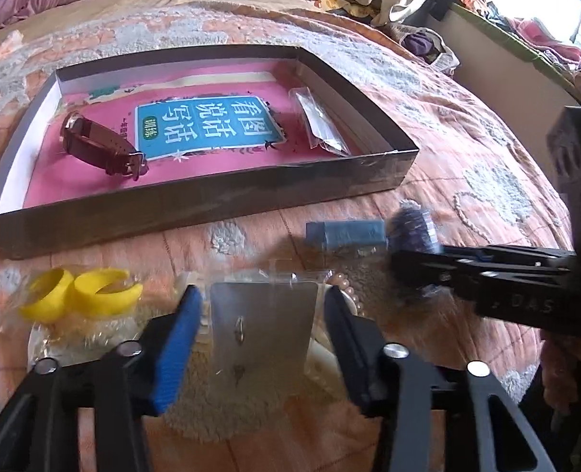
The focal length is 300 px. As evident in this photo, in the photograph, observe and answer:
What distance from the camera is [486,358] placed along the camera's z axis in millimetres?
163

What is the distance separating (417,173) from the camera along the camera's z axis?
0.250 metres

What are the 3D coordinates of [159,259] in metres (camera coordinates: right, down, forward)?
(-0.073, 0.014, 0.155)

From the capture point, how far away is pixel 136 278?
14.5 cm

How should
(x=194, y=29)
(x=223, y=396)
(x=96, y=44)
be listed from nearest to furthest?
(x=223, y=396), (x=96, y=44), (x=194, y=29)

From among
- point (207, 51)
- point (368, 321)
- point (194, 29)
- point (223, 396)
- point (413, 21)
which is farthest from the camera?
point (413, 21)

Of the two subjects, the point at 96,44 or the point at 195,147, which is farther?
the point at 96,44

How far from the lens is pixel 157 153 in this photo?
19.9 cm

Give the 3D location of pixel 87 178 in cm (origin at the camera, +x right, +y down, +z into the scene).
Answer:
(-14.4, -4.1, 17.2)

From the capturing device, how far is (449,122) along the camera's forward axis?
357 mm

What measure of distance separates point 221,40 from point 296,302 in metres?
0.454

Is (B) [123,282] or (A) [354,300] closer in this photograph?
(B) [123,282]

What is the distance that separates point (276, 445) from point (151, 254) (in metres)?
0.123

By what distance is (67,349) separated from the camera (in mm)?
99

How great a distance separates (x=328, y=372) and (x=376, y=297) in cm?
6.2

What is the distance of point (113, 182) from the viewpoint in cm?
17.5

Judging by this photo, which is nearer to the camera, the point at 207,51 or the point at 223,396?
the point at 223,396

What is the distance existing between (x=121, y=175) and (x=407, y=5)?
1816 millimetres

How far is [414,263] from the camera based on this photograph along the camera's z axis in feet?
0.511

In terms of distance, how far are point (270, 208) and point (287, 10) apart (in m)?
0.734

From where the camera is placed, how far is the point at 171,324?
0.087 metres

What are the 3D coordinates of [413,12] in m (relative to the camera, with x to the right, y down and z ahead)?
(0.776, -1.300, 1.265)

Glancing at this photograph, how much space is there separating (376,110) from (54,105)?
0.324 m
